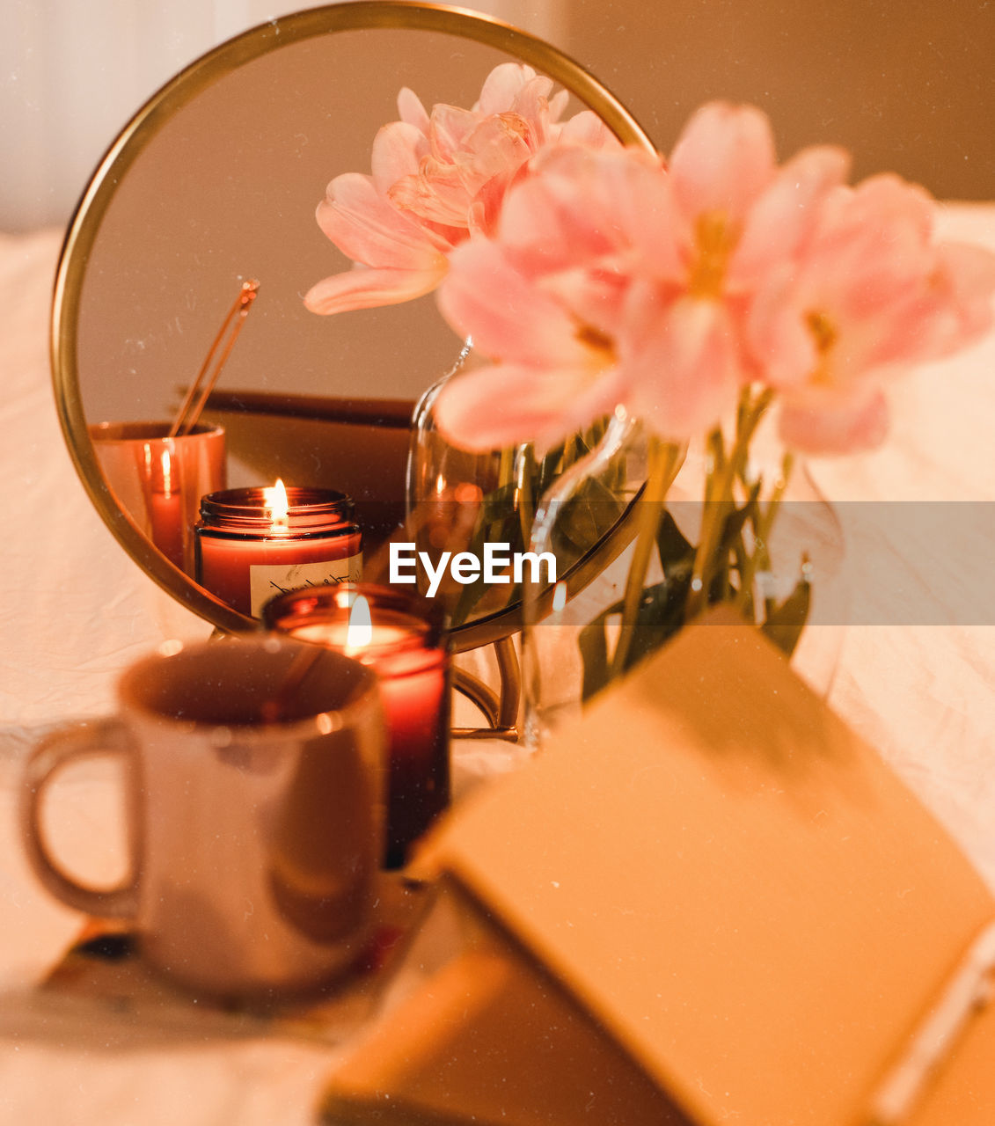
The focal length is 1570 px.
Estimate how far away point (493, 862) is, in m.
0.43
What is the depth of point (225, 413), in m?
0.65
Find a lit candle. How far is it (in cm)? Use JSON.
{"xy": [401, 683], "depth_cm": 51.9}
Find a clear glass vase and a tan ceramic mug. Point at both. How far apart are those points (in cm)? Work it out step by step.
Clear glass vase: pixel (684, 566), depth ~ 48.1 cm
Tan ceramic mug: pixel (237, 811), depth ~ 45.1 cm
Difference in the image plane ~ 14.9 cm
Depth difference = 48.1 - 45.1 = 3.0 cm
Straight-line distance = sqrt(difference in the image plane**2 + depth difference**2) = sqrt(14.9**2 + 3.0**2) = 15.2 cm
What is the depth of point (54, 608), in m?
0.74
